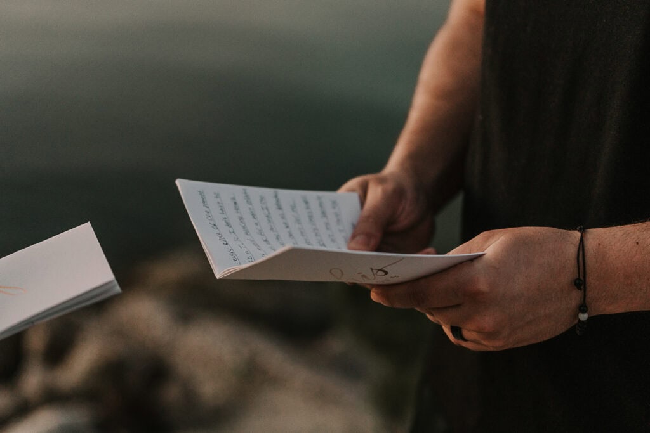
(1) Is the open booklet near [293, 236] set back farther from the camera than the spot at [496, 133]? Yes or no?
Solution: No
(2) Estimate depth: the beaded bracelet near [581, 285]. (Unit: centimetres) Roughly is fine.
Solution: 57
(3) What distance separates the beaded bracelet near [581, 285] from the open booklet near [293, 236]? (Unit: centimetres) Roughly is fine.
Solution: 19
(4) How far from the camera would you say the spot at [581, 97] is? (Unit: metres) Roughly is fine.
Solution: 0.65
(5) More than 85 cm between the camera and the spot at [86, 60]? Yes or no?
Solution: No
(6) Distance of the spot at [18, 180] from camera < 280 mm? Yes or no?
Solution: No
